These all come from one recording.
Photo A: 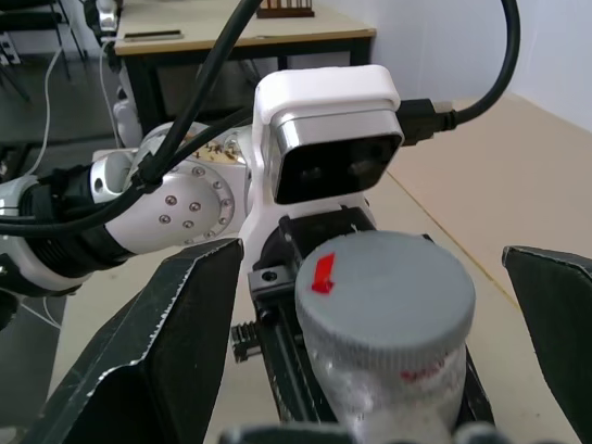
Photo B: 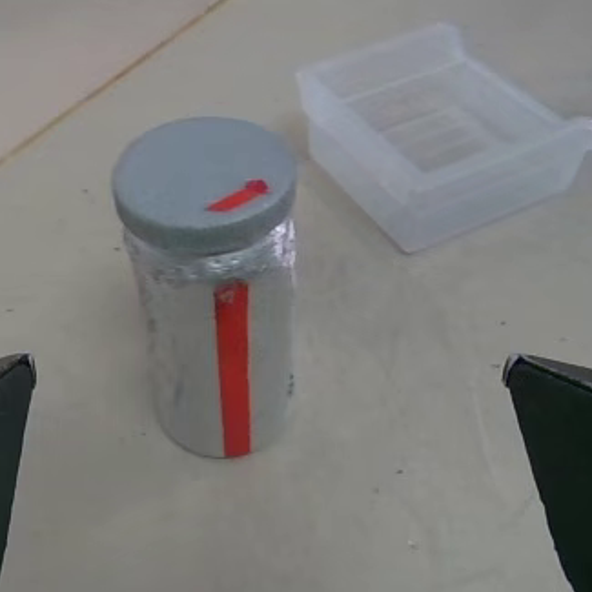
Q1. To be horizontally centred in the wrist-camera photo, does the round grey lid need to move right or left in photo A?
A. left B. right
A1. A.

